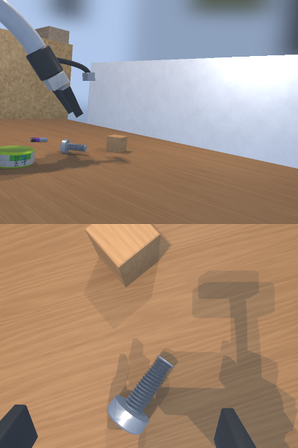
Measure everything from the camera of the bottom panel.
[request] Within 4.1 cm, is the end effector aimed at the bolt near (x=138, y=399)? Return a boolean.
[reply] False
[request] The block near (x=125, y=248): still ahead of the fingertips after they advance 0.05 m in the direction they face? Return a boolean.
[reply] True
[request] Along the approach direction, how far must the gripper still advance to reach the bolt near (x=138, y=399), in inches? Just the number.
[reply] 2.6
